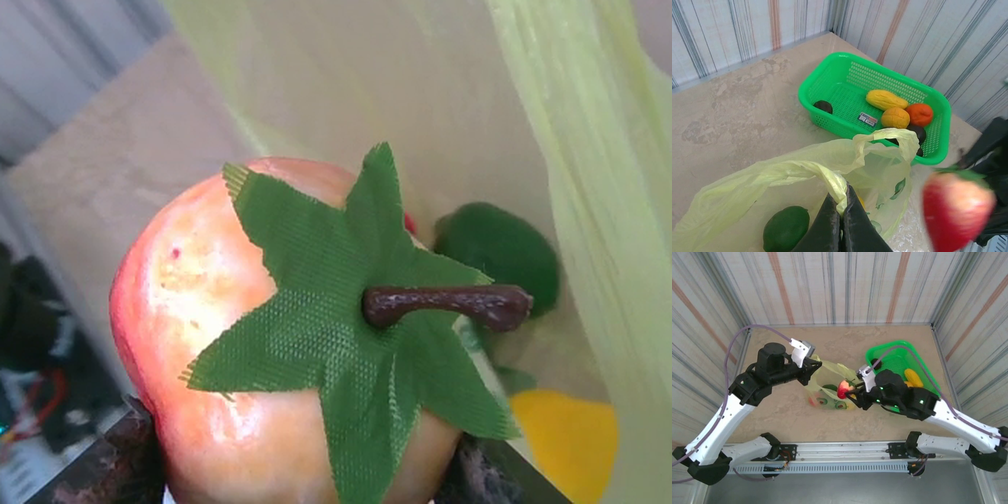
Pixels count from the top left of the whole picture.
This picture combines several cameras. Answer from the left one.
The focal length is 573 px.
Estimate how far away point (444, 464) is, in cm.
7.8
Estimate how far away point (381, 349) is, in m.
0.072
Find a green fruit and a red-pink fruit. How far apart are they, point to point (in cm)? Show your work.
Green fruit: at (497, 257), depth ≈ 33.6 cm
Red-pink fruit: at (272, 402), depth ≈ 6.9 cm
Difference in the image plane ≈ 12.1 cm
Depth difference = 33.6 − 6.9 = 26.7 cm
Total distance = √(difference in the image plane² + depth difference²) = √(12.1² + 26.7²) = 29.3 cm
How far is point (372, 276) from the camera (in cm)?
7.6
